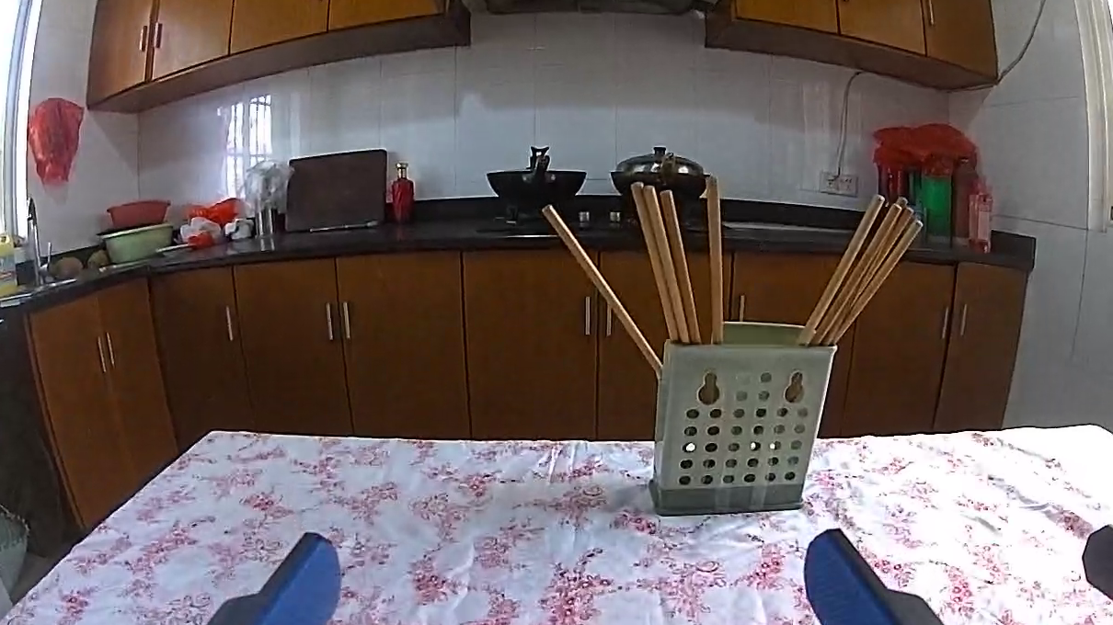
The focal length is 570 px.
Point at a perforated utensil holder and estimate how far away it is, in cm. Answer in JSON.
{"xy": [739, 411], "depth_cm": 41.0}
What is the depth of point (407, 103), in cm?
187.1
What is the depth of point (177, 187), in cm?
193.5
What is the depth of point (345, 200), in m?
1.902
